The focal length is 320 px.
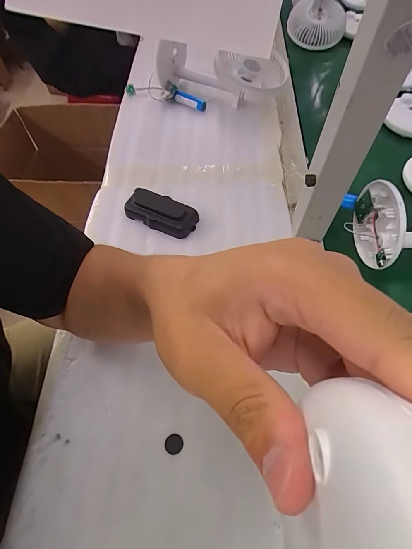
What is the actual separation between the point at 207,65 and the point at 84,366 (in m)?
0.562

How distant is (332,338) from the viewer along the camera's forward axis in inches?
3.33

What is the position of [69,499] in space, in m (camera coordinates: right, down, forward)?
(-0.128, 0.211, 0.301)

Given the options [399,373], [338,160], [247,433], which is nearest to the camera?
[399,373]

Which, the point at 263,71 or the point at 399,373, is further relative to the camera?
the point at 263,71

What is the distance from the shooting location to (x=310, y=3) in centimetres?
74.3

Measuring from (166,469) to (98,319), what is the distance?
0.168 m

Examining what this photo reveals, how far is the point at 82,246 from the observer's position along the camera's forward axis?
316mm

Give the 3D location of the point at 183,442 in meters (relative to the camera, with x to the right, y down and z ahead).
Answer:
(-0.023, 0.171, 0.327)

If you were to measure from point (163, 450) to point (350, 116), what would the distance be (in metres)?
0.371

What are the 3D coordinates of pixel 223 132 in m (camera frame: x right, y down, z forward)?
(0.034, -0.272, 0.616)

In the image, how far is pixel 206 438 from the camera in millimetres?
323

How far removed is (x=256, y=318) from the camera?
10.8 centimetres

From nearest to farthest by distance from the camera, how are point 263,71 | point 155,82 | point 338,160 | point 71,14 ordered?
point 338,160 < point 71,14 < point 263,71 < point 155,82

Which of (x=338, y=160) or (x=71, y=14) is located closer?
(x=338, y=160)

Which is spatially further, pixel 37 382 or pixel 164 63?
pixel 164 63

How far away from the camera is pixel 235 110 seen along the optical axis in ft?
2.077

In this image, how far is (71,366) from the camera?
0.368 meters

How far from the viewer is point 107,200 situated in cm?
52.6

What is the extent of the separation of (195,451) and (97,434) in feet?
0.343

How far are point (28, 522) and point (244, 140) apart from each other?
61.3cm

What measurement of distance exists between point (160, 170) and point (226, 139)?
6.00 inches

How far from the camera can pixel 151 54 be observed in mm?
602
